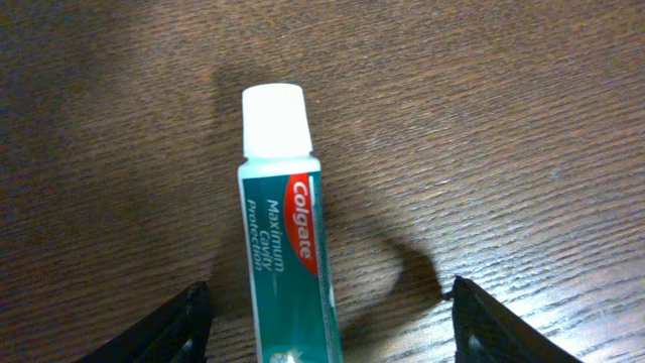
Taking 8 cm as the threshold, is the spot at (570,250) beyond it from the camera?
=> yes
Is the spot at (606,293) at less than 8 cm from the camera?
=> no
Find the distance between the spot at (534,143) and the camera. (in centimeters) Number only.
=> 10.7
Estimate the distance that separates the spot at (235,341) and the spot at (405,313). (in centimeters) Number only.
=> 5.4
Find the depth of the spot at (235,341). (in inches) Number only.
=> 3.9
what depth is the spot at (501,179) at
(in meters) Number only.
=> 0.106
